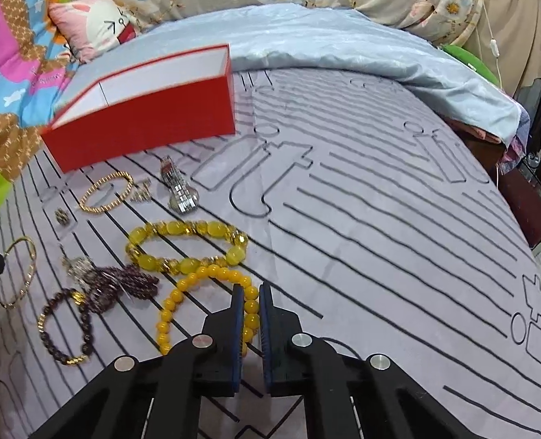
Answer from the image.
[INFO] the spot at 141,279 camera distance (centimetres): 14
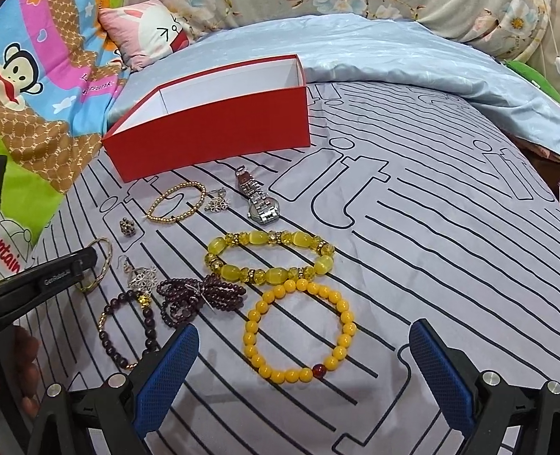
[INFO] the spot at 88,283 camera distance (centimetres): 19
